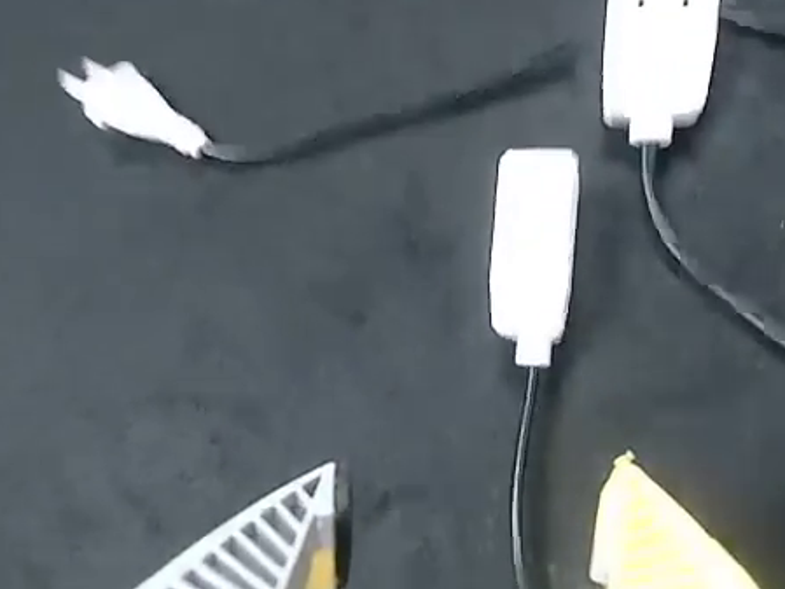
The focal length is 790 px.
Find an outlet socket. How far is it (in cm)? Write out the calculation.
Position in the image: (535, 238)
Endpoints: (523, 365), (540, 149)
Apparent size = sqrt((540 - 523)^2 + (365 - 149)^2) = 217 px
Real size ≈ 5.6 cm
Depth = focal length * real size / apparent size = 790 * 5.6 / 217 = 20.4 cm
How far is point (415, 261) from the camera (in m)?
0.241
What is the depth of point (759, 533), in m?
0.208
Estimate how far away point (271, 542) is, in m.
0.110
